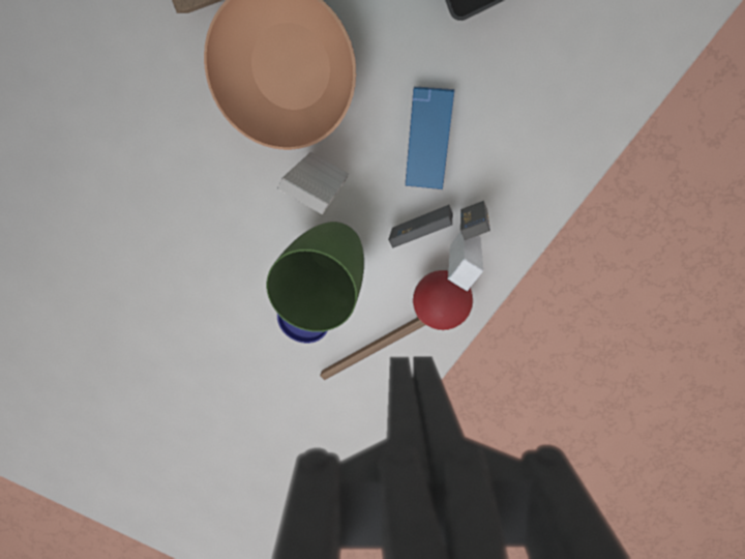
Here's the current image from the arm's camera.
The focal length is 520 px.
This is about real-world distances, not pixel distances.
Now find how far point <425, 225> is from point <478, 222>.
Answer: 4.9 cm
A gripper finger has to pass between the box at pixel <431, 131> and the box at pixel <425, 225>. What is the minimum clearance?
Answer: 1.8 cm
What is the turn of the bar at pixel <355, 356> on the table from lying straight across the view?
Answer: 37 degrees
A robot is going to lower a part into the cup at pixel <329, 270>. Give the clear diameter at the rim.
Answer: 7.5 cm
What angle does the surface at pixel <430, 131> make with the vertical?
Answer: 90 degrees
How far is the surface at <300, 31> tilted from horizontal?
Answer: 1 degree
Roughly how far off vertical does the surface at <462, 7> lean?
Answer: 90 degrees
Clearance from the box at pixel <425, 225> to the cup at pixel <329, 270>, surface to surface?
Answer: 2.6 cm
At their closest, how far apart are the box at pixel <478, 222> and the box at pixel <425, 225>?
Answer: 0.7 cm
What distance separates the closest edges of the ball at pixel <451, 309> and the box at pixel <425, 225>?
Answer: 3.9 cm
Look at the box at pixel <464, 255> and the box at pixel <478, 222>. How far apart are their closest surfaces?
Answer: 0.8 cm
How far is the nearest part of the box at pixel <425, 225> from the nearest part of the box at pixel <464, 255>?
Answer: 1.6 cm
